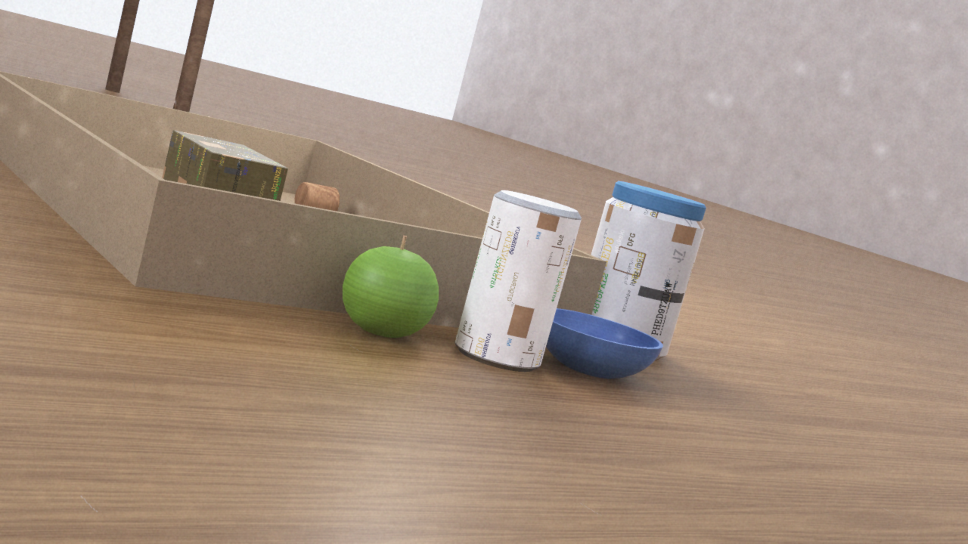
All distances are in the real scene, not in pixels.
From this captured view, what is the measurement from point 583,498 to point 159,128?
3.073 feet

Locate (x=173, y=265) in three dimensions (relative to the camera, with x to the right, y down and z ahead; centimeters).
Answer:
(-21.4, -0.4, 82.8)

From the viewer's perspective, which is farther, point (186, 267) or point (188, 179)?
point (188, 179)

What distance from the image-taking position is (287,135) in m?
1.489

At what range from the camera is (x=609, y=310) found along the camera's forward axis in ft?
3.388

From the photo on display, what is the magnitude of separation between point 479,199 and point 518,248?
1318mm

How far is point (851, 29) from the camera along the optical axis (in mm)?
4385

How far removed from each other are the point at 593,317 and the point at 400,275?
0.214 meters

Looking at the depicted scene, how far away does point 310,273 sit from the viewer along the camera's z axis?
0.886 meters

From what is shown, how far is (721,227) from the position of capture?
129.77 inches

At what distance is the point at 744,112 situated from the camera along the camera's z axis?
4.749 metres

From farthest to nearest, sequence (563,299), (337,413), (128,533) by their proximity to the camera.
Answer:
(563,299) → (337,413) → (128,533)

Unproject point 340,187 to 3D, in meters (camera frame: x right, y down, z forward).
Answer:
(-0.172, -0.102, 1.441)

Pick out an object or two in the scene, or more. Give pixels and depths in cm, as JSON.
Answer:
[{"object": "jar", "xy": [646, 258], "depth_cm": 102.1}, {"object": "cylinder", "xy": [318, 196], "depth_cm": 134.6}]

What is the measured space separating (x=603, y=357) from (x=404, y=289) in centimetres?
16.5

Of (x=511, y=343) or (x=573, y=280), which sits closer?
(x=511, y=343)

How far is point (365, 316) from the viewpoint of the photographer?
2.761ft

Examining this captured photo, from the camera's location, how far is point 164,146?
1.411m
